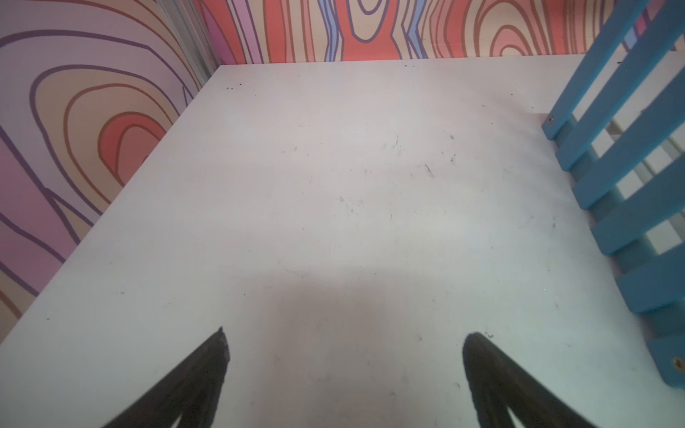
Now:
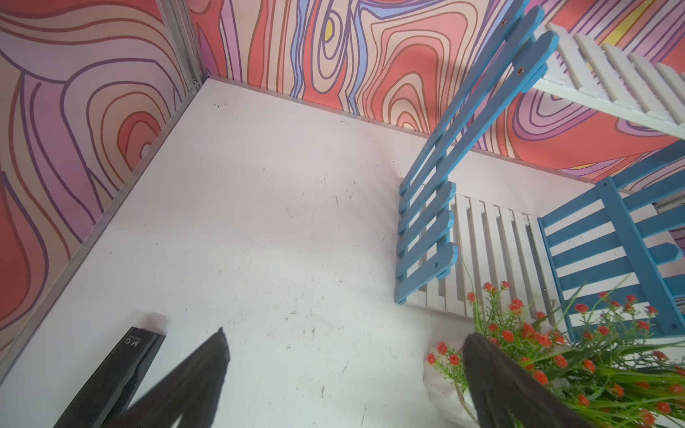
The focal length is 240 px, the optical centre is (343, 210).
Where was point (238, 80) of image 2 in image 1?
[258, 61]
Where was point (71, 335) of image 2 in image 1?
out of view
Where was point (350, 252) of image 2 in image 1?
[488, 262]
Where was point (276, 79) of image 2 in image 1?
[304, 46]
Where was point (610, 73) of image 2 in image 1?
out of view
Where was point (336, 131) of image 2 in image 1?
[400, 78]
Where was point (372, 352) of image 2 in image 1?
out of view
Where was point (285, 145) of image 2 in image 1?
[325, 111]
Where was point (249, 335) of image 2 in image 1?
out of view
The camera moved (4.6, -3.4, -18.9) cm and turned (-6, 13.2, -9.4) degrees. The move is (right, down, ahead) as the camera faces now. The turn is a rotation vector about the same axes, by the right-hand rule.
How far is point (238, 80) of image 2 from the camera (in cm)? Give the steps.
Same point in image 1: (258, 61)
Lens distortion: small, but non-square pixels can throw off triangulation
Depth by eye ≈ 53.3 cm
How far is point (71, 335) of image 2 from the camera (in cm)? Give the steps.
Same point in image 1: out of view, so can't triangulate
Depth by eye ≈ 26.9 cm
